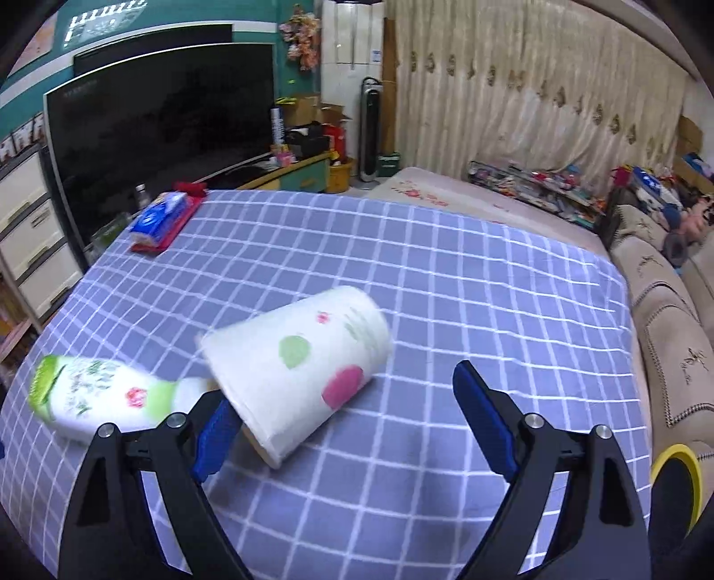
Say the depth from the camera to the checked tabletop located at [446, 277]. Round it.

That's 0.23 m.

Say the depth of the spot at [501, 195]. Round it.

That's 1.86 m.

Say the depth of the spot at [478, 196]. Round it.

That's 1.82 m.

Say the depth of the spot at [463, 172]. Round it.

That's 2.29 m.

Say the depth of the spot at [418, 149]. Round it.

That's 2.36 m.

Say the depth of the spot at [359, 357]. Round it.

That's 0.13 m.

